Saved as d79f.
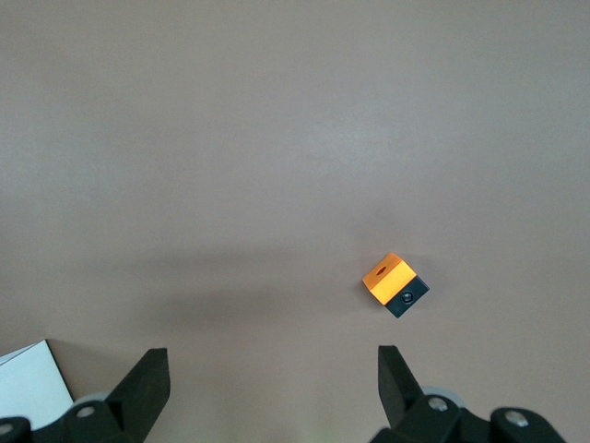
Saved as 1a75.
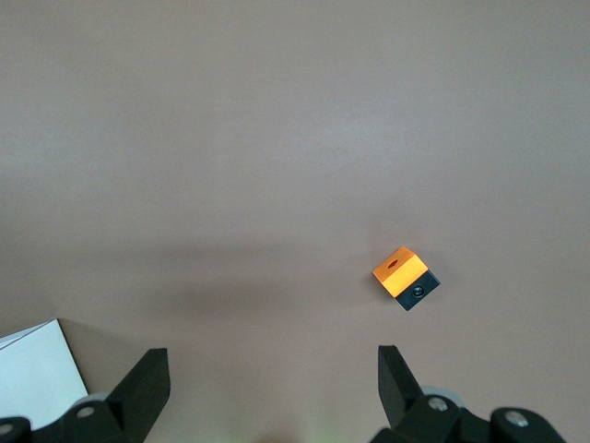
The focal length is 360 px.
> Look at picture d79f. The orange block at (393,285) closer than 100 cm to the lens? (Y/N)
Y
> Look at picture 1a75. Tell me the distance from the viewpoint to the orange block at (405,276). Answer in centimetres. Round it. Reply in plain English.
The depth of the orange block at (405,276) is 57 cm.
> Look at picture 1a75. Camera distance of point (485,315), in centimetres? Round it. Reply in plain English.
Seen from the camera, point (485,315) lies at a depth of 65 cm.
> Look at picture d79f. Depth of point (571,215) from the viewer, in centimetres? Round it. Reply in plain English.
The depth of point (571,215) is 62 cm.
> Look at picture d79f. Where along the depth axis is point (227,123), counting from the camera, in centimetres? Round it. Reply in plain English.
Relative to the camera, point (227,123) sits at a depth of 61 cm.
